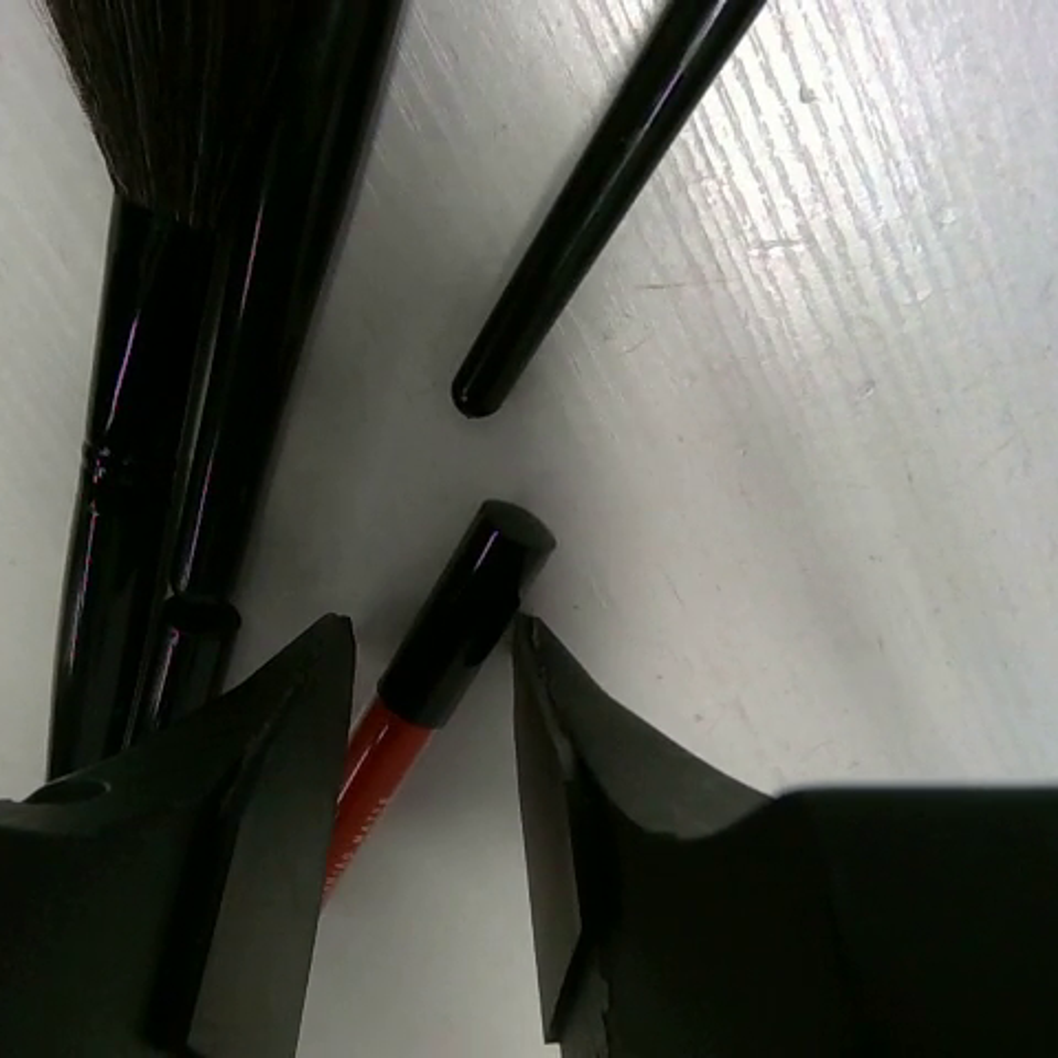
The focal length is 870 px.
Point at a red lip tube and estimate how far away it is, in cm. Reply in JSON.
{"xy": [503, 549], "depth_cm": 13.5}
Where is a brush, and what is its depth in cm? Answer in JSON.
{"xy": [691, 45], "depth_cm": 10.4}
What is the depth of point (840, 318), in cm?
12.3
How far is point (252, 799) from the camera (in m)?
0.082
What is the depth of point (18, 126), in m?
0.121
